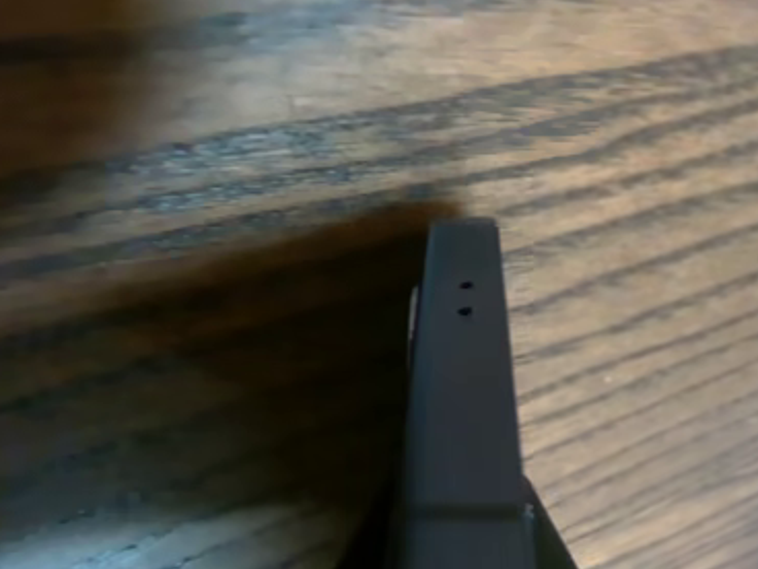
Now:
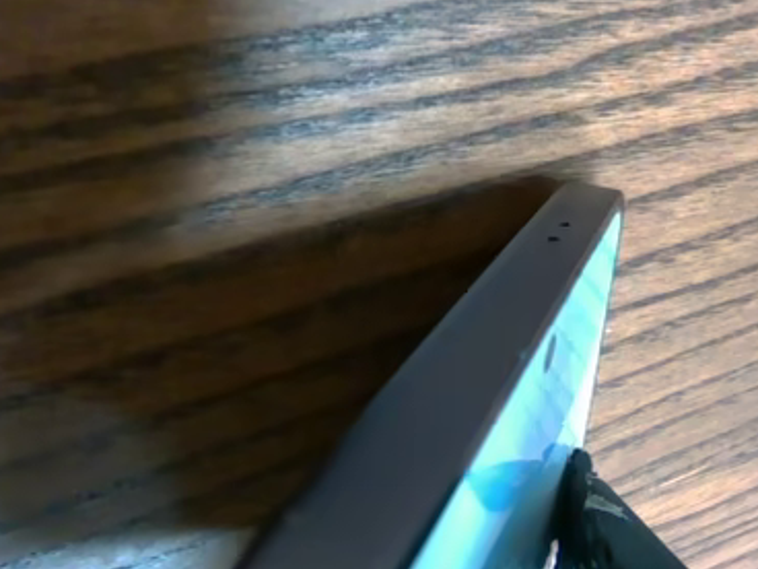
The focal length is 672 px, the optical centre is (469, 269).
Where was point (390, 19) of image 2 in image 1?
[456, 103]
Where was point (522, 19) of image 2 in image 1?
[568, 103]
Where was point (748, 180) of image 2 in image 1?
[739, 244]
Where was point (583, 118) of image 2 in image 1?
[610, 191]
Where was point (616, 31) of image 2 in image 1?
[646, 114]
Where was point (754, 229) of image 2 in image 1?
[739, 287]
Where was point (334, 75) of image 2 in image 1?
[400, 153]
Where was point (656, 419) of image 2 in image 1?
[638, 457]
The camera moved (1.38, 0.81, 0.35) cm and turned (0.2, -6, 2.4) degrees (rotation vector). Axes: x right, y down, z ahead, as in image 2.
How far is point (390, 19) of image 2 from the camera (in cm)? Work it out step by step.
Same point in image 1: (456, 103)
Lens distortion: small
Without the rotation = (456, 103) rotated by (-0.2, 6, -2.4) degrees = (520, 104)
Shift in x = 520 - 390 = 130 px
Pixels from centre = 520 - 469 = 51 px
Depth = (focal length * move right - pixels from centre * move ahead) / shift = (672 * 1.38 - 51 * 0.35) / 130 = (927.36 - 17.85) / 130 = 909.51 / 130 = 7.0 cm
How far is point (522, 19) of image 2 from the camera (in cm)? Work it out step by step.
Same point in image 1: (568, 103)
Lens distortion: small
Without the rotation = (568, 103) rotated by (-0.2, 6, -2.4) degrees = (634, 97)
Shift in x = 634 - 522 = 112 px
Pixels from centre = 634 - 469 = 165 px
Depth = (focal length * move right - pixels from centre * move ahead) / shift = (672 * 1.38 - 165 * 0.35) / 112 = (927.36 - 57.75) / 112 = 869.61 / 112 = 7.8 cm
